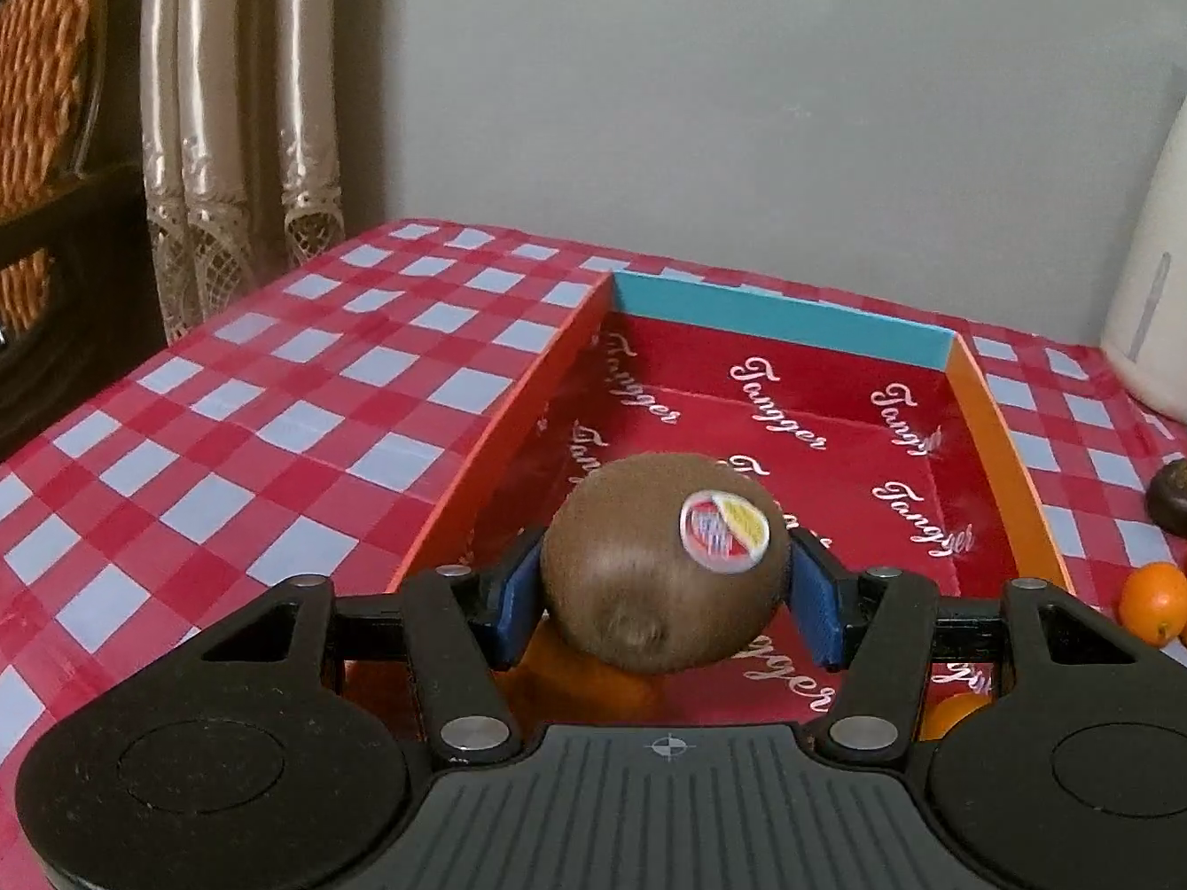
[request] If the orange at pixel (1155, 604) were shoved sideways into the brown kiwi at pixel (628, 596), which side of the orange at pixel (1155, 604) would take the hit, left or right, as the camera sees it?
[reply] left
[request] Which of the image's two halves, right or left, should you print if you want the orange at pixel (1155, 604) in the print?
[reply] right
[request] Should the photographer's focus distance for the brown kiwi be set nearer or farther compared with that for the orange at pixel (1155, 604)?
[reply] nearer
